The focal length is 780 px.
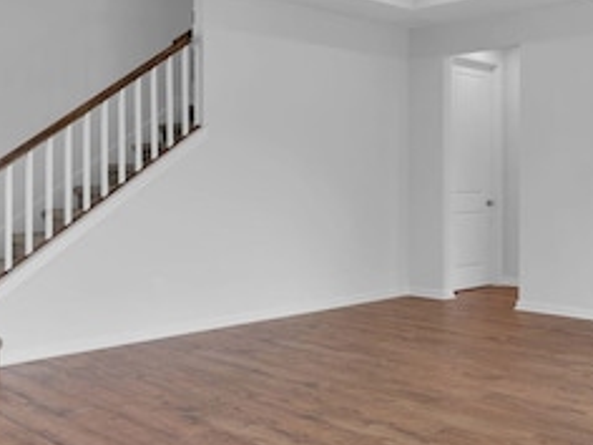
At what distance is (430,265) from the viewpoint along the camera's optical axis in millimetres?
7593

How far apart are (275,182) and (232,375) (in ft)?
7.43

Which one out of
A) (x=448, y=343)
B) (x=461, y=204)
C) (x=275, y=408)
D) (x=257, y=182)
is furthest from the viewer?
(x=461, y=204)

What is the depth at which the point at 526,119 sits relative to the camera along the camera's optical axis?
6555 mm

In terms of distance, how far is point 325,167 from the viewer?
712 cm

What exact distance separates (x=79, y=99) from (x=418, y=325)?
3553mm

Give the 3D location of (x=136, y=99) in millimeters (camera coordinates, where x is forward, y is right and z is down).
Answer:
(6028, -1122, -920)

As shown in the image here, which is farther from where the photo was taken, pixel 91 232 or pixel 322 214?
pixel 322 214

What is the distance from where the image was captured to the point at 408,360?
5057 millimetres

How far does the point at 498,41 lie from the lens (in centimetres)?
677

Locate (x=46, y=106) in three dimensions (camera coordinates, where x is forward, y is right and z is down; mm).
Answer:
(7052, -2027, -995)

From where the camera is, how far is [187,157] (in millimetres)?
6225

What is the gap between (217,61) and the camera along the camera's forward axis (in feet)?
20.8

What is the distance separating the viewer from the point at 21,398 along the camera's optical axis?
461cm

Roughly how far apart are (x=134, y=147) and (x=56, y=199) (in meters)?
0.73

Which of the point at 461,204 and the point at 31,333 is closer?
the point at 31,333

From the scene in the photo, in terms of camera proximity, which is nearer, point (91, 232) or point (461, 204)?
point (91, 232)

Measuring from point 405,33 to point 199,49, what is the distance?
2325 millimetres

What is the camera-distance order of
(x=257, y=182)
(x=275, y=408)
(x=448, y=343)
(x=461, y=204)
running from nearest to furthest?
(x=275, y=408) → (x=448, y=343) → (x=257, y=182) → (x=461, y=204)

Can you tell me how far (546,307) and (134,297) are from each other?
10.8ft

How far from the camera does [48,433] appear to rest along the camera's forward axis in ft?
13.0

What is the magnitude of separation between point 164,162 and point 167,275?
2.76 ft

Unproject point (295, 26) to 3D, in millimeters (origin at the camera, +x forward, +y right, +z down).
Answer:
(6777, 14, -1699)
